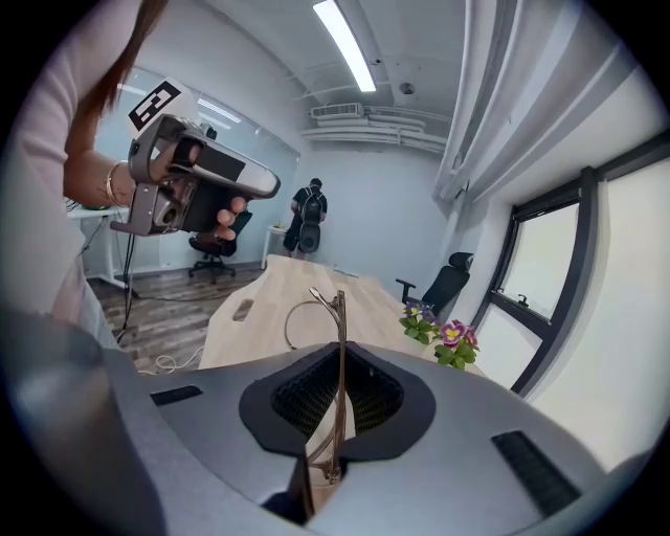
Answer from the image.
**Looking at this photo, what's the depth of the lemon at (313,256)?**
I don't see the lemon anywhere in the frame.

**Estimate, in the real 3D scene, the distance from pixel (428,193) to pixel (242,144).**
3.08 m

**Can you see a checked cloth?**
No

**Find the real distance, not the image one, between pixel (387,332) and pixel (351,134).**
3.09 m

**Give the pixel coordinates of any table.**
(274,298)

